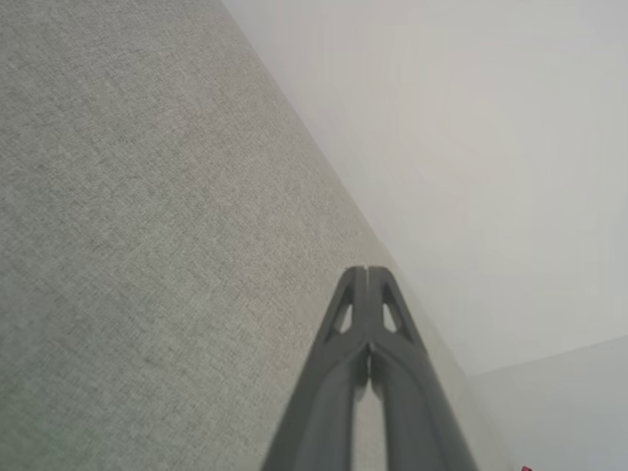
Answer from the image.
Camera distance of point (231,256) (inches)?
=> 9.0 inches
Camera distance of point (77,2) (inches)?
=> 8.5 inches
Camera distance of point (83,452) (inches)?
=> 5.9 inches
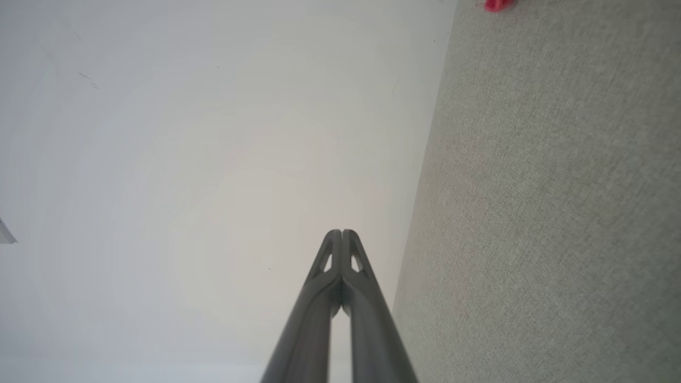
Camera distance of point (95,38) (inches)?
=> 16.7 inches
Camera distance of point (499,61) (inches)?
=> 7.8 inches
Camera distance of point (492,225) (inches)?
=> 8.0 inches
